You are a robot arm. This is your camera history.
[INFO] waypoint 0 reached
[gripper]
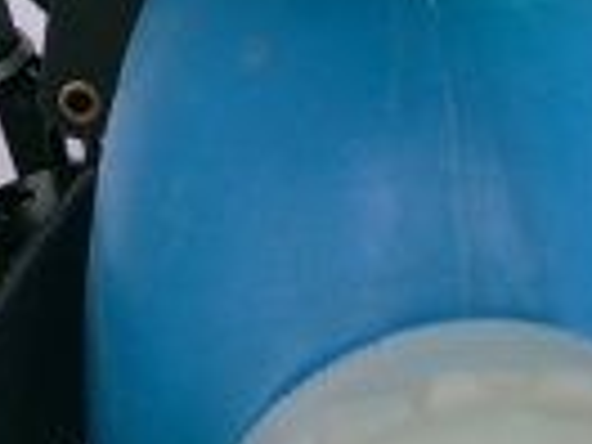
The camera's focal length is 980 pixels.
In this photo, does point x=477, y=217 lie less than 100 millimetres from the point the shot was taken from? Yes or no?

Yes.

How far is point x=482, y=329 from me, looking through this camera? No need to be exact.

63 millimetres.

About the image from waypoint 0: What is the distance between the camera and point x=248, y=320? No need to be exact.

66 millimetres.

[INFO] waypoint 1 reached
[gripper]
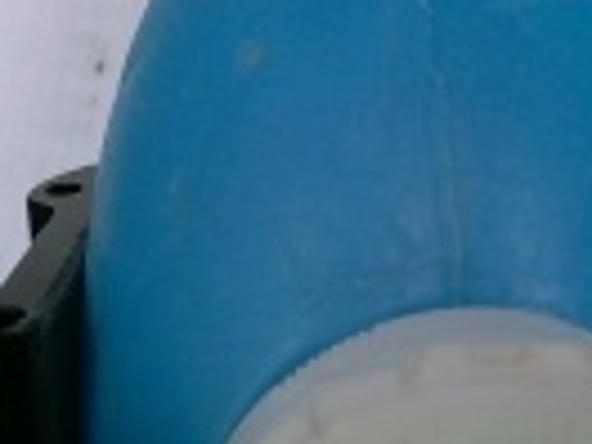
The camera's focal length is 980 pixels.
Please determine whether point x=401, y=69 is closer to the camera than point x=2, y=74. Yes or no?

Yes.

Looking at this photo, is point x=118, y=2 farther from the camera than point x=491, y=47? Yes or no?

Yes.

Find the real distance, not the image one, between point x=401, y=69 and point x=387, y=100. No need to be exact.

3 millimetres.

